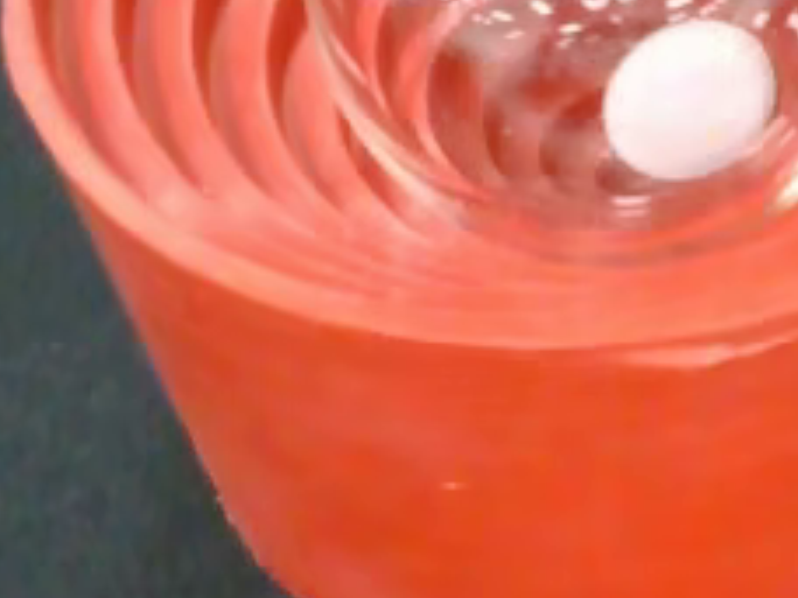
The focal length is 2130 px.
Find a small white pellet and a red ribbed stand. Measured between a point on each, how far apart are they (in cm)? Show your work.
Small white pellet: at (684, 96), depth ≈ 15.6 cm
Red ribbed stand: at (624, 393), depth ≈ 14.4 cm
Difference across the image ≈ 2.3 cm
Depth difference = 15.6 - 14.4 = 1.2 cm
Distance = √(difference across the image² + depth difference²) = √(2.3² + 1.2²) = 2.6 cm
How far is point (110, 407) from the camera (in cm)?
20.7
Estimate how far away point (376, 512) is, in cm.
16.4
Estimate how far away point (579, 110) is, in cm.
15.9
